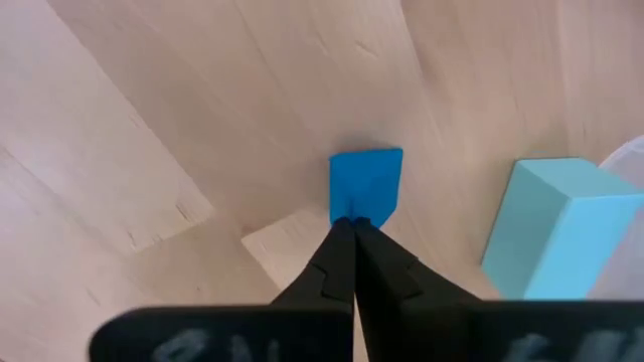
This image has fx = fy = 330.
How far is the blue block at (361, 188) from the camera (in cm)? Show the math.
Real size ≈ 2.7 cm
Endpoints: (329, 188), (398, 188)
Apparent size = 398 - 329 = 69 px
Depth = focal length × real size / apparent size = 330 × 2.7 / 69 = 12.9 cm
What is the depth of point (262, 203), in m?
0.13
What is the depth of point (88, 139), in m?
0.11
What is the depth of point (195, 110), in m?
0.11
